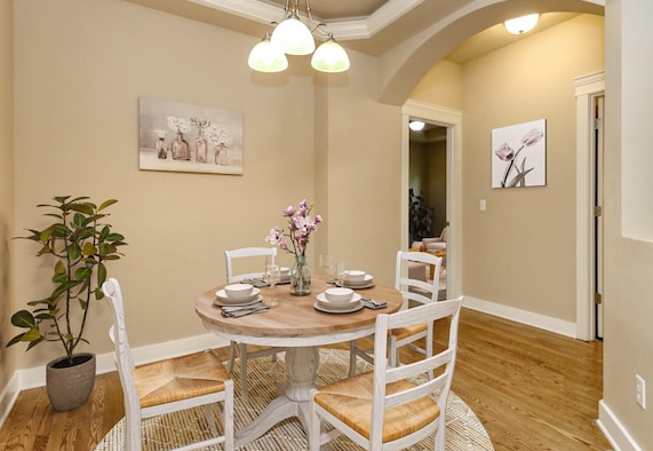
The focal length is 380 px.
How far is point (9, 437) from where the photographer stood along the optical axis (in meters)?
2.02

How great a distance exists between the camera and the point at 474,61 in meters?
4.30

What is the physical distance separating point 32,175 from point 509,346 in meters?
3.81

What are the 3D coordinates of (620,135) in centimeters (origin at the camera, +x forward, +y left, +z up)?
(181, -146, 45)

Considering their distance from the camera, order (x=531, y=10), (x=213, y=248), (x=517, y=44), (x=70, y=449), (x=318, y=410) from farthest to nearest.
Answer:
(x=517, y=44) → (x=213, y=248) → (x=531, y=10) → (x=70, y=449) → (x=318, y=410)

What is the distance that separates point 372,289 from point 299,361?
1.82ft

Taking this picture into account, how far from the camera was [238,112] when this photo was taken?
3251mm

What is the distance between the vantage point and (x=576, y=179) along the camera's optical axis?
131 inches

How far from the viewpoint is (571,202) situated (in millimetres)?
3394

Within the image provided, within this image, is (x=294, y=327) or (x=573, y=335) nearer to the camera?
(x=294, y=327)

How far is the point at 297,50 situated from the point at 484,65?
122 inches

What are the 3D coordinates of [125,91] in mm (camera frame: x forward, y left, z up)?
(2814, 1472, 986)

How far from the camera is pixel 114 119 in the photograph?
9.13ft

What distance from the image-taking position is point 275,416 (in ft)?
6.44

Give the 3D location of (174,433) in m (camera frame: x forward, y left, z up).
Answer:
(2.03, 0.80, -1.10)

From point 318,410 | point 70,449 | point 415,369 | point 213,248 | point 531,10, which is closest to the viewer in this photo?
point 415,369

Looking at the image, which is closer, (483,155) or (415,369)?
(415,369)

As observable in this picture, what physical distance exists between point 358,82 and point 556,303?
284 centimetres

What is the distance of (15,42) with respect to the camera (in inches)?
97.9

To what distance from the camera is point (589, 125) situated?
3.22 metres

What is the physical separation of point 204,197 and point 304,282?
1503 mm

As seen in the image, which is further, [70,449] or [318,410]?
[70,449]

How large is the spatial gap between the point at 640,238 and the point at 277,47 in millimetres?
1988
